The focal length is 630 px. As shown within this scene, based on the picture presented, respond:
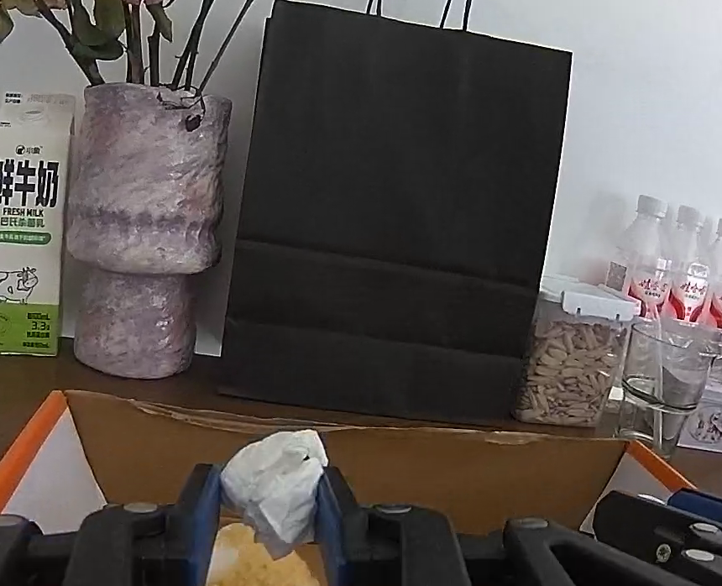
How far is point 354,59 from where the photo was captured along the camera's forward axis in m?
0.480

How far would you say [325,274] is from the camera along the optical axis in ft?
1.634

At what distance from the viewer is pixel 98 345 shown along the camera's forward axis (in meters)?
0.493

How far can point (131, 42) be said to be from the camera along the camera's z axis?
42.7cm

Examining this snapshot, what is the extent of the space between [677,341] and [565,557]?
22.24 inches

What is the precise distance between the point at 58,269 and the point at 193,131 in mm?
169

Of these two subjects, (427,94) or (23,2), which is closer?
(23,2)

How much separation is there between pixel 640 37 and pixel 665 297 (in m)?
0.279

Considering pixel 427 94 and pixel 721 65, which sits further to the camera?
pixel 721 65

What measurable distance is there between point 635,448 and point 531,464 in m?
0.067

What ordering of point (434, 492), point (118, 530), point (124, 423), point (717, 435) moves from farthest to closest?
point (717, 435), point (434, 492), point (124, 423), point (118, 530)

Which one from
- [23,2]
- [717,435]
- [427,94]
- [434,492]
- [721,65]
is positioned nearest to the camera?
[434,492]

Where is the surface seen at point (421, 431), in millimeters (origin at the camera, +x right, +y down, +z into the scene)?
(32, 71, 322)

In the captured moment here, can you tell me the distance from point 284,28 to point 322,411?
313mm

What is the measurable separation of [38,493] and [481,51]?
0.449 metres

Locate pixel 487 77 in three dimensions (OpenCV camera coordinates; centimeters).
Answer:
(10.7, -17.5, 48.6)

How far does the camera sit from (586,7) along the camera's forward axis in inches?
22.98

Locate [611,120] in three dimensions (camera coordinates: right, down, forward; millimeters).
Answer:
(269, -182, 612)

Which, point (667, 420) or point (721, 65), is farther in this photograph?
point (721, 65)

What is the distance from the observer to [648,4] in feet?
1.937

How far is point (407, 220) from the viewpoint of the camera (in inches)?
19.68

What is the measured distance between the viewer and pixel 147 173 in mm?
452

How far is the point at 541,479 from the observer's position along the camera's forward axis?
344 mm
